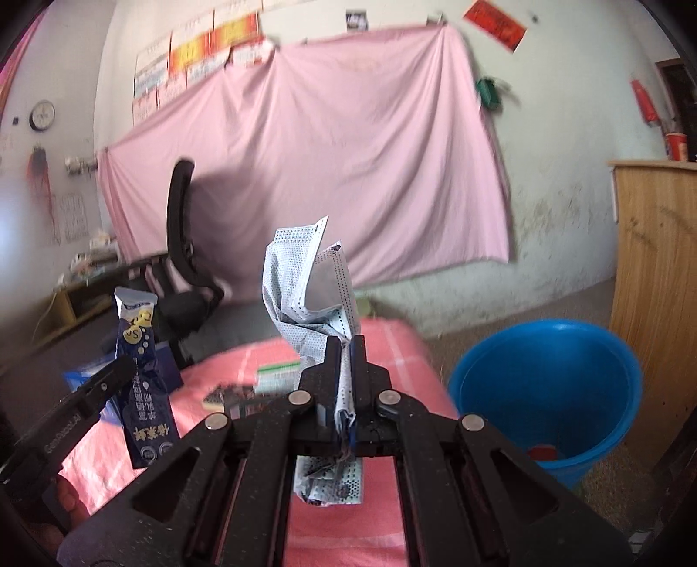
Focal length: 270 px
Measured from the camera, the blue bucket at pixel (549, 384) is 31.9cm away.
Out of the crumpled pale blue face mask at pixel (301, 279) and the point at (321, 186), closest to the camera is the crumpled pale blue face mask at pixel (301, 279).
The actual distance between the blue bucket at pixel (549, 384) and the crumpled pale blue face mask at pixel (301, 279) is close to 44.2cm.
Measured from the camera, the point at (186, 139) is 93.9cm away.
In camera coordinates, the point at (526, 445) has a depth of 34.0cm.
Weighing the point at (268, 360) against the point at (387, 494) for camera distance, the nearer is the point at (387, 494).
